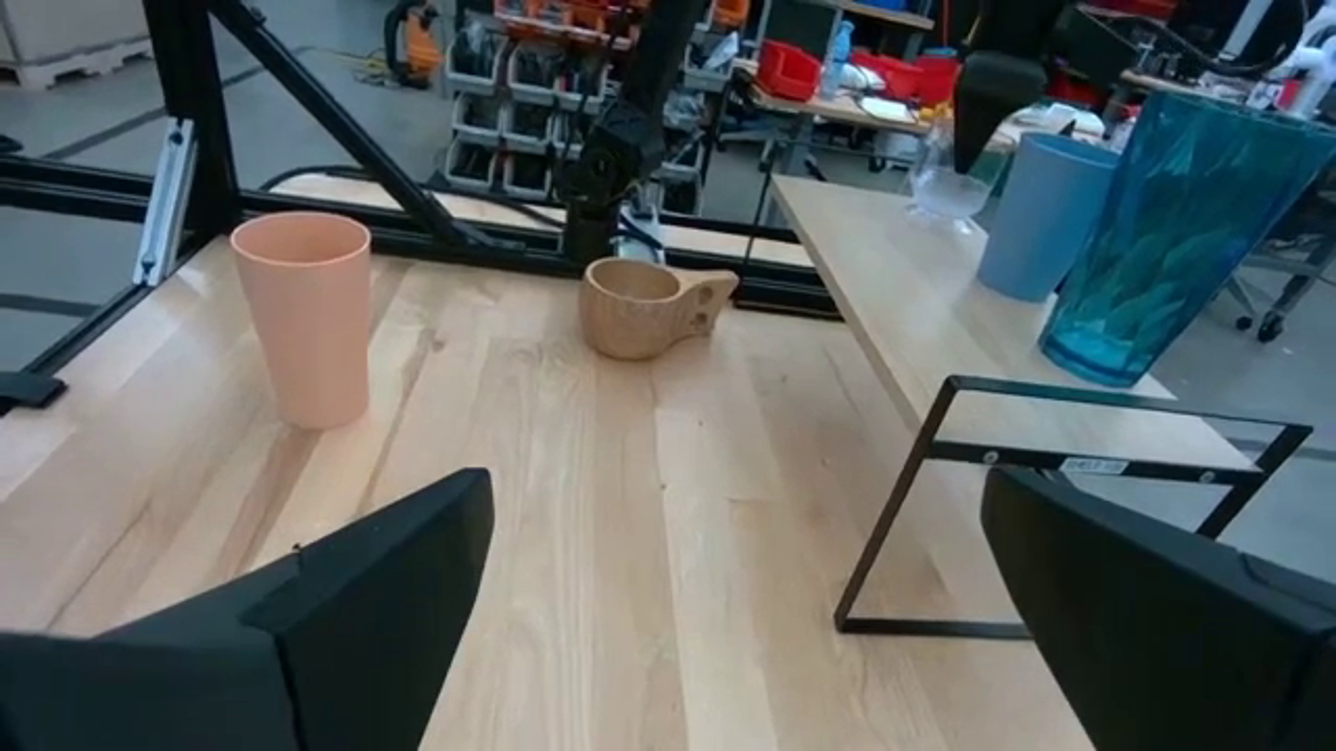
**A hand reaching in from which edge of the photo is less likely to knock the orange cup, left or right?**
Right.

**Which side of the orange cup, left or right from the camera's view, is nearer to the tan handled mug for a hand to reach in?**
Right.

